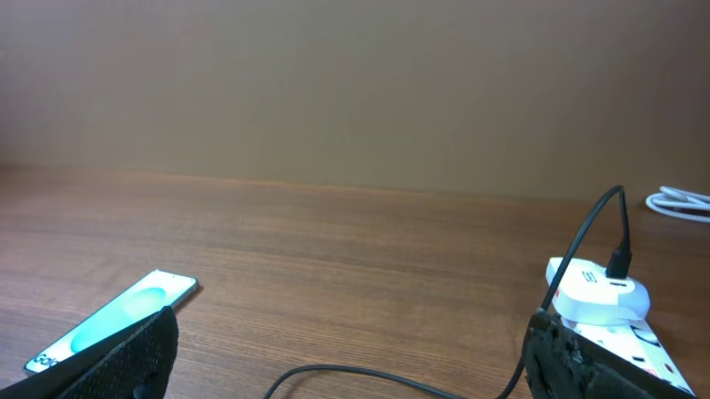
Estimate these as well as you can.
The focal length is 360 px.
How much more depth does the point at <625, 99> have than the point at <171, 377>?
A) 0.196m B) 0.114m C) 0.038m D) 0.066m
=> A
How far apart are the point at <132, 44> and the point at <473, 314> in real space, point to point?
A) 0.313m B) 0.143m C) 0.686m D) 1.500m
=> C
How much distance separates the camera from the point at <311, 341>?
A) 1.120m B) 0.327m C) 0.605m
=> B
i need the depth for the point at <473, 314>
A) 0.353m B) 0.776m C) 0.073m D) 0.160m
=> A
Where along the depth axis is the point at <132, 44>, counting from the camera?
A) 0.622m B) 0.333m C) 1.160m D) 2.166m
=> A
How far off is the point at <377, 211> from the point at <398, 118>?
A) 0.153m B) 0.079m
=> A
What depth does the camera see the point at <377, 211> at?
A) 0.264m B) 0.552m
=> B
